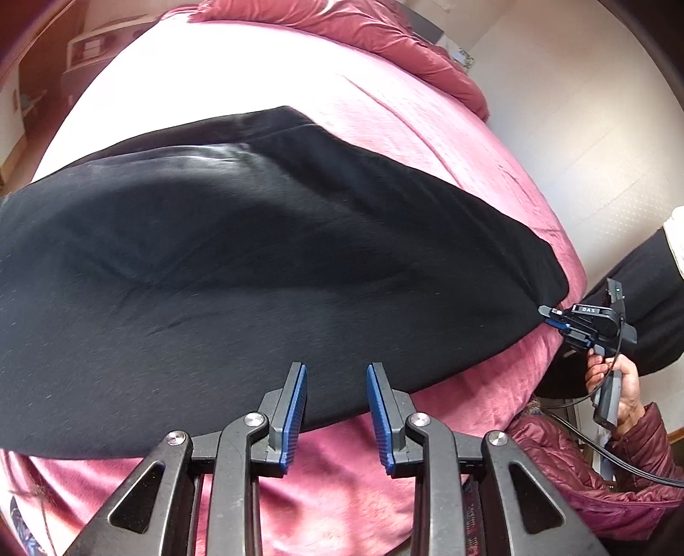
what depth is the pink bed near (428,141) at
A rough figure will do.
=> Approximately 37 cm.
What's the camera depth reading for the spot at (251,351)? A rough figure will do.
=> Roughly 14 cm.
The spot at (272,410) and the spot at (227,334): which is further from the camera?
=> The spot at (227,334), by depth.
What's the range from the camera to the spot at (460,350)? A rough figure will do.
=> About 20 cm.
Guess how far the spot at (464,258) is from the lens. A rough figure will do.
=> Roughly 24 cm.
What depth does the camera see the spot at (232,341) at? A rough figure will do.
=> Around 14 cm.
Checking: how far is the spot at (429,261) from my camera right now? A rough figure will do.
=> Maybe 22 cm.
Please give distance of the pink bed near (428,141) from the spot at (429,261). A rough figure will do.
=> Looks like 29 cm.
